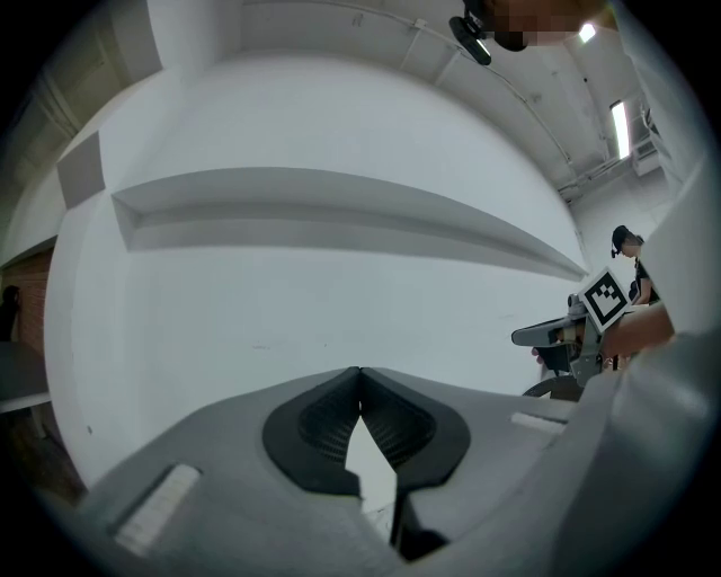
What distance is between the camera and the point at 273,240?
1.597 ft

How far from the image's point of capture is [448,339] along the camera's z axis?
1.955 ft

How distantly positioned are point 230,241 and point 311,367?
0.46 metres

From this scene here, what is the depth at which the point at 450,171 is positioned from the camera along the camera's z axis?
1.829 ft

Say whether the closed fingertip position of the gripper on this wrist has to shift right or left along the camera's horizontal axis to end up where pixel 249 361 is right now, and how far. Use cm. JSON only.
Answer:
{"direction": "left", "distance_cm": 31.9}

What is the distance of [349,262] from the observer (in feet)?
1.78

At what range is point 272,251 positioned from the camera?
1.576 ft

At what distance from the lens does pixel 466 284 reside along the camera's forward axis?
2.214ft

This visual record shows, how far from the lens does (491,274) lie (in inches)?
29.33

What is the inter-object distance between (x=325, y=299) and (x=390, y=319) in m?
0.22

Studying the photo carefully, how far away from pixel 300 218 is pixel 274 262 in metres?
0.17

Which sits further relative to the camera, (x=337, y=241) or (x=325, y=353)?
(x=337, y=241)

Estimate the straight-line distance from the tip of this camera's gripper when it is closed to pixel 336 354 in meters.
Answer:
0.40

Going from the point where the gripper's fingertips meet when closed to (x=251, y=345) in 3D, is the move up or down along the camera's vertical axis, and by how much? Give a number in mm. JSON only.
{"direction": "down", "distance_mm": 114}

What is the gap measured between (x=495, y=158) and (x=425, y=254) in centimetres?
98.0

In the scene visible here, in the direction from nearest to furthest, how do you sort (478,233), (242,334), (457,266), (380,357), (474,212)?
(242,334) < (380,357) < (474,212) < (457,266) < (478,233)

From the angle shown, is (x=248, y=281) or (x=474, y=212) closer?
(x=248, y=281)

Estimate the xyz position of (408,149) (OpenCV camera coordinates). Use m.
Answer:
(0.178, -0.504, 0.513)

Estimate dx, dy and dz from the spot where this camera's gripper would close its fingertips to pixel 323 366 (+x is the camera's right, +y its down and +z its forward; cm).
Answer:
(-11.3, 18.2, 35.0)

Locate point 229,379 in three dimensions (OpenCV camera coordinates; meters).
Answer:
(-0.373, 0.266, 0.377)

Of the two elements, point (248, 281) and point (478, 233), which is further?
point (478, 233)

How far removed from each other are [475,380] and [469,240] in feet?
2.15

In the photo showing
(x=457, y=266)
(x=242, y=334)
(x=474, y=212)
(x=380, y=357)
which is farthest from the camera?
(x=457, y=266)

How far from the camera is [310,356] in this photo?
17.93 inches

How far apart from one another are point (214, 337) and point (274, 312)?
0.20 meters

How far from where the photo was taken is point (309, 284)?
49.4 centimetres

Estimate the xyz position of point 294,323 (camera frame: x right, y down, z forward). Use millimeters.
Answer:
(-187, 109, 461)
